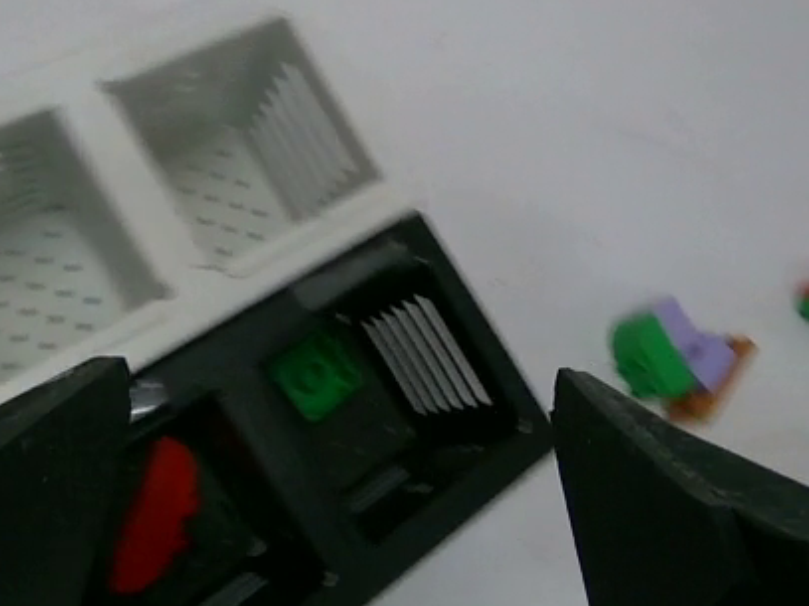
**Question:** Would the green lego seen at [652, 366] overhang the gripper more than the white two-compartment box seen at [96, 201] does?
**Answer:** no

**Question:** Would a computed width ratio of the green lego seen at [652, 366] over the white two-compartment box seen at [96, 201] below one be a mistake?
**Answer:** no

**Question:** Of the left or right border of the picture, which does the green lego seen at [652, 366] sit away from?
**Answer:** left

